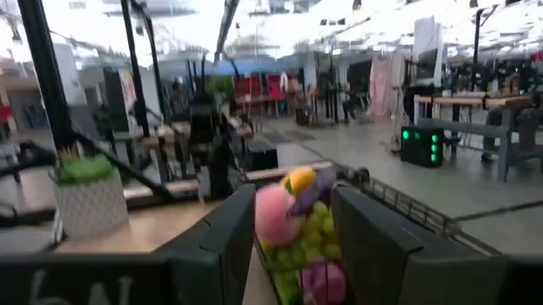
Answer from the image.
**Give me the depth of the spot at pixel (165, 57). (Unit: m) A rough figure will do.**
4.7 m

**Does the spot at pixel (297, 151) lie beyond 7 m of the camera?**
nope

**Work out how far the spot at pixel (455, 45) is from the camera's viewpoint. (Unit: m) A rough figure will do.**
3.9 m

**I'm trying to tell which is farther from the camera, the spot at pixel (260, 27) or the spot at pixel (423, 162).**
the spot at pixel (260, 27)

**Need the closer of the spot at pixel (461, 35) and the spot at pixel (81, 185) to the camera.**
the spot at pixel (81, 185)

